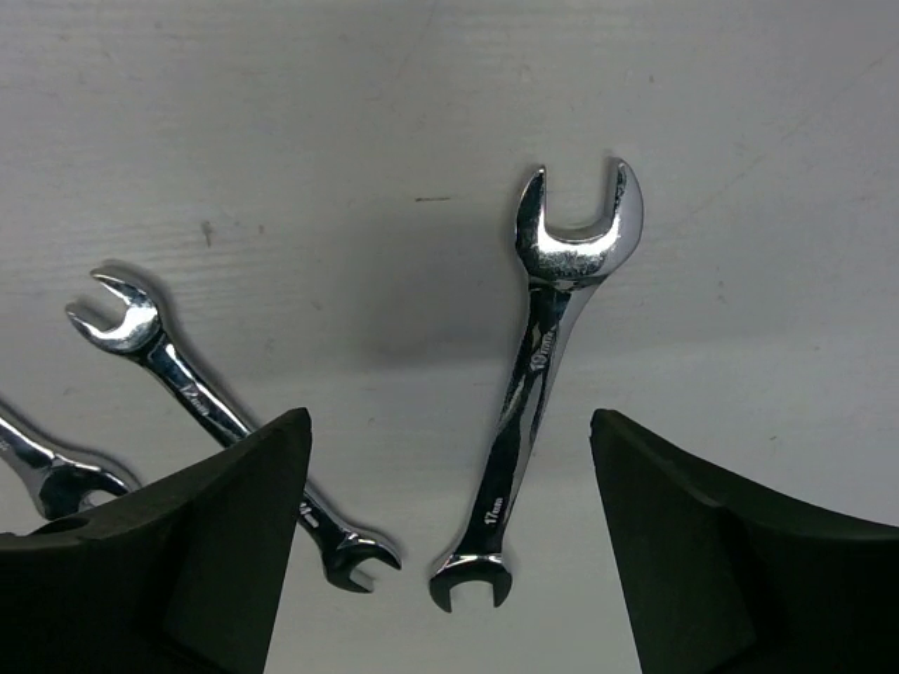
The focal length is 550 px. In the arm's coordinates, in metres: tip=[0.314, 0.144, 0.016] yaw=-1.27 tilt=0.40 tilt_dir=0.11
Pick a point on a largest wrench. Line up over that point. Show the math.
Largest wrench: at (534, 381)
Spot straight below the gripper: (441, 368)
Error right in the picture ≈ 0.030 m
Error up in the picture ≈ -0.006 m
Picture right, in the arm's axes = (cos(yaw), sin(yaw)) = (cos(-1.27), sin(-1.27)) = (0.296, -0.955)
Picture up, in the arm's axes = (-sin(yaw), cos(yaw)) = (0.955, 0.296)
Move = error right · picture right + error up · picture up = 0.030 · (0.296, -0.955) + (-0.006) · (0.955, 0.296) = (0.003, -0.030) m
Target = tip + move = (0.314, 0.144) + (0.003, -0.030) = (0.317, 0.114) m
Length of the move = √(0.003² + (-0.030)²) = 0.030 m
Lined up before moving (within 0.02 m)? 0.030 ≥ 0.02, so no
